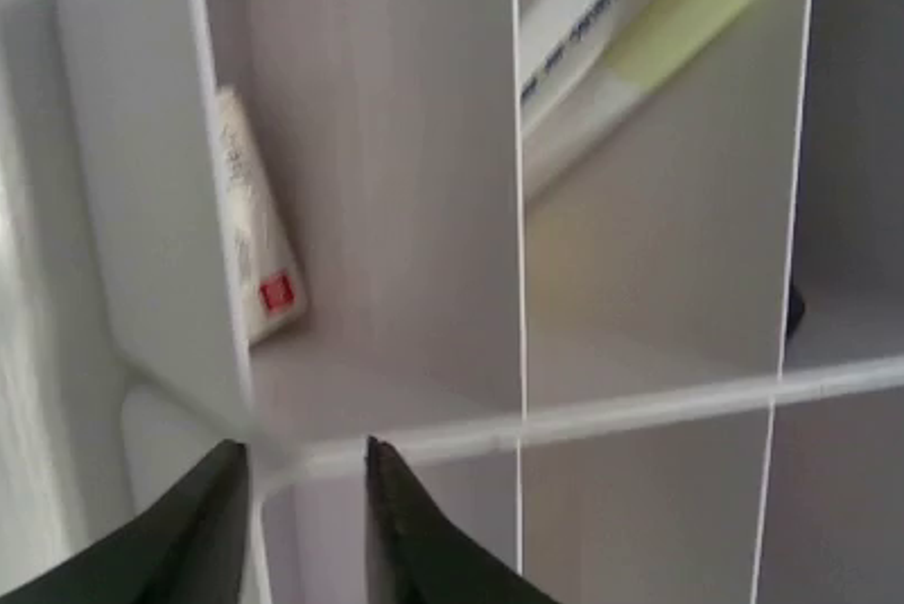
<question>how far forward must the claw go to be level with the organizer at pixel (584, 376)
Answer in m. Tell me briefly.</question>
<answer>0.034 m or so.</answer>
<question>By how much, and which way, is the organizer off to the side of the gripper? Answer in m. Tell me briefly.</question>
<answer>Something like 0.057 m right.</answer>
